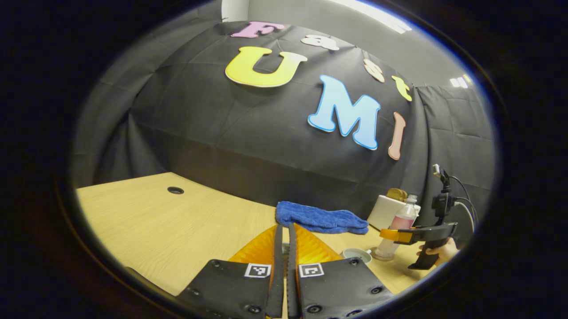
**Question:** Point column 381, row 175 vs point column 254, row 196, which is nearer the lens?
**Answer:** point column 254, row 196

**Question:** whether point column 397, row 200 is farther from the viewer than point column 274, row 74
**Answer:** no

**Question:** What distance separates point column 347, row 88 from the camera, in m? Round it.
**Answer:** approx. 0.58 meters

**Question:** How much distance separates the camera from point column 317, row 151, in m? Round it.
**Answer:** approx. 0.55 meters

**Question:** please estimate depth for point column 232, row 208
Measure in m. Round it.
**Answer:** approx. 0.41 meters

